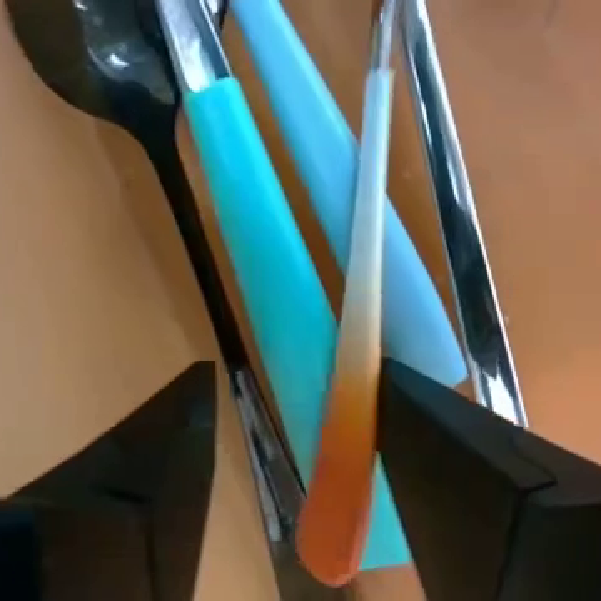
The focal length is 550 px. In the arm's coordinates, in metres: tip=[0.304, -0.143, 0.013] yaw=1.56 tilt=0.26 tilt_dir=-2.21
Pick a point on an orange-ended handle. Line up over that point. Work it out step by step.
Orange-ended handle: at (354, 419)
Spot straight below the gripper: (305, 389)
Gap right in the picture ≈ 0.010 m
Gap up in the picture ≈ -0.002 m
Picture right, in the arm's axes = (cos(yaw), sin(yaw)) = (cos(1.56), sin(1.56)) = (0.011, 1.000)
Picture up, in the arm's axes = (-sin(yaw), cos(yaw)) = (-1.000, 0.011)
Move = gap right × picture right + gap up × picture up = 0.010 × (0.011, 1.000) + (-0.002) × (-1.000, 0.011) = (0.002, 0.010) m
New position = tip + move = (0.304, -0.143) + (0.002, 0.010) = (0.306, -0.133) m
Length of the move = √(0.002² + 0.010²) = 0.010 m
Lined up before moving (within 0.02 m)? 0.010 < 0.02, so yes
